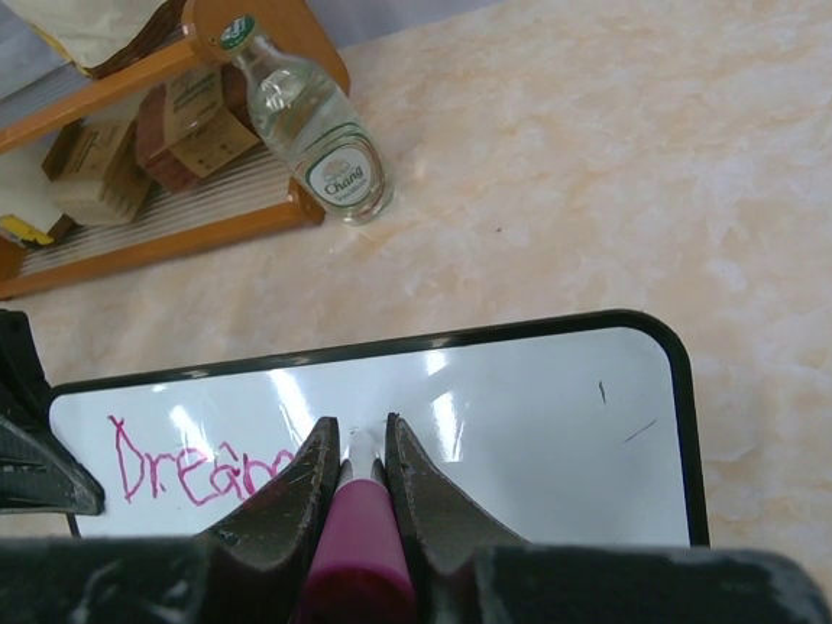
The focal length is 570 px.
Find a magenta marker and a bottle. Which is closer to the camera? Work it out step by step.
Magenta marker: at (355, 614), depth ≈ 7.2 cm
Bottle: at (303, 115), depth ≈ 37.9 cm
Depths: 7.2 < 37.9
Closer: magenta marker
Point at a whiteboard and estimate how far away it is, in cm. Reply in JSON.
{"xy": [550, 419], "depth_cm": 19.3}
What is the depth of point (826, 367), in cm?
26.7
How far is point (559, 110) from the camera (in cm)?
41.5
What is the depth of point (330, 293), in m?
0.448
